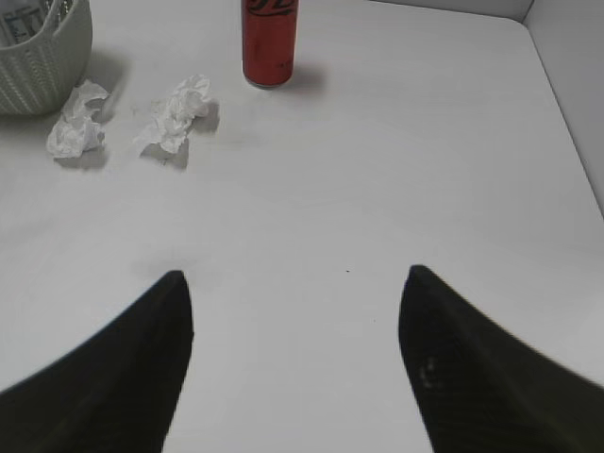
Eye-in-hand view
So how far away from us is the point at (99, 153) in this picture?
about 43.0 cm
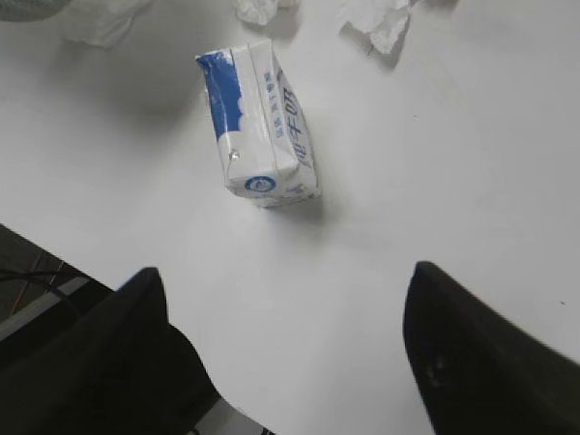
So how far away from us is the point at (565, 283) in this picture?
about 28.6 cm
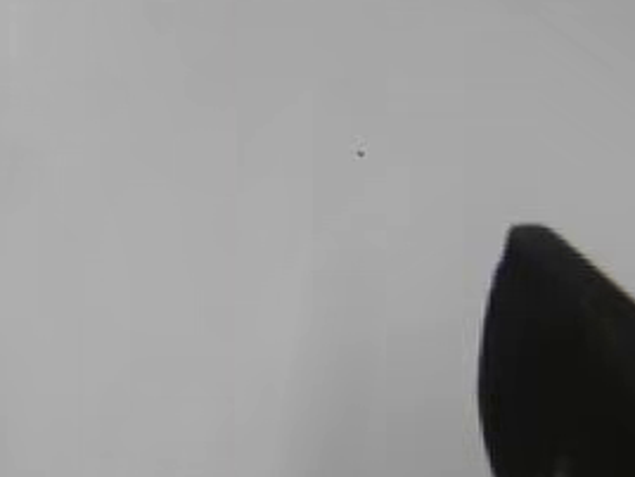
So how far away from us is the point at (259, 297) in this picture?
about 36.7 cm
